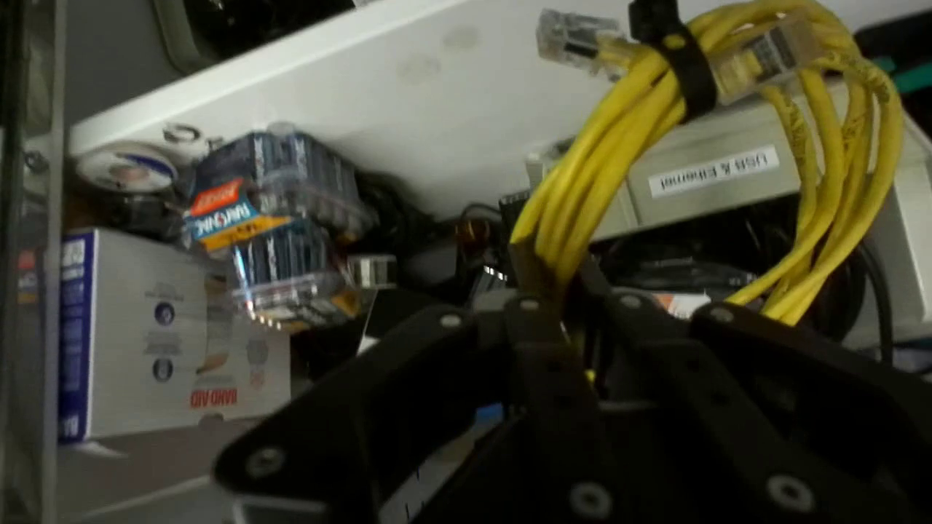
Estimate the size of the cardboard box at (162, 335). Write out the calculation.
True size: about 13.9 cm
Endpoints: (61, 335), (287, 335)
Size in the image = 287 - 61 = 226 px
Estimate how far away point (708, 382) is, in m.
0.09
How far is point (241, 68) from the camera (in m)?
0.29
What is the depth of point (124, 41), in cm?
40.7
